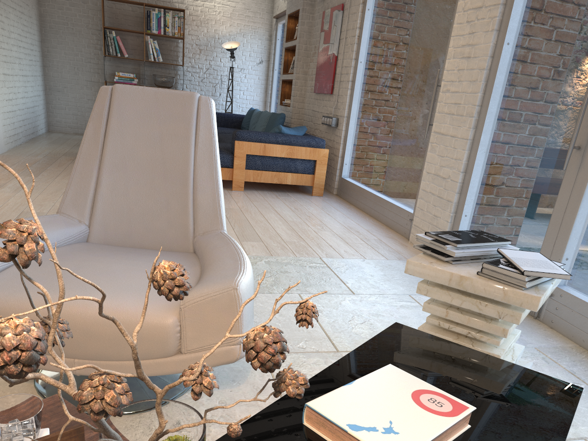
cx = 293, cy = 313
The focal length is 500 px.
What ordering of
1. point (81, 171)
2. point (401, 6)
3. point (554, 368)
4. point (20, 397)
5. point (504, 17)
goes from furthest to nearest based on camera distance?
point (401, 6) > point (504, 17) > point (554, 368) > point (81, 171) > point (20, 397)

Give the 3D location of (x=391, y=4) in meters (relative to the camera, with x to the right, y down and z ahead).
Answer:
(0.94, -2.98, 4.82)

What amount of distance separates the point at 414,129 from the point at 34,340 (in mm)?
4567

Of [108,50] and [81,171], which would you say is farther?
[108,50]

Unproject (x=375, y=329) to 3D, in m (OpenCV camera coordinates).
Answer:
(0.41, 0.08, 2.52)

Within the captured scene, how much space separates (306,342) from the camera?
7.56ft

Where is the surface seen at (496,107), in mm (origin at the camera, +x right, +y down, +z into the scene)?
(1355, -1380, 3342)

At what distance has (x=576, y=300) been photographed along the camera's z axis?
8.65ft

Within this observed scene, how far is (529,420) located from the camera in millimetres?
1259

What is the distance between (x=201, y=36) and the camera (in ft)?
29.5

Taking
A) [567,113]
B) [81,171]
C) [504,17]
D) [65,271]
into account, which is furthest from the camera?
[504,17]

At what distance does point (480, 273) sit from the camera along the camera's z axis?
1841mm

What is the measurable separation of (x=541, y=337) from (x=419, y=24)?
3.10 meters

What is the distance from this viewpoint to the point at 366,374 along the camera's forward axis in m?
1.39

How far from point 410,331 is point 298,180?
4374 millimetres

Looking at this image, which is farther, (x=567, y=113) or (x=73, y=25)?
(x=73, y=25)

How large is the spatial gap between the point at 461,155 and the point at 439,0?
146cm

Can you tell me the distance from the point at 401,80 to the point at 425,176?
121 centimetres

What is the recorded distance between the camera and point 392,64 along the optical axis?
4795 mm

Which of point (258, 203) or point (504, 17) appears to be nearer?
point (504, 17)

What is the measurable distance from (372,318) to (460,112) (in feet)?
6.20

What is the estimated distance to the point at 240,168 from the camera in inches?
216

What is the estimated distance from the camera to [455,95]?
3.64 meters
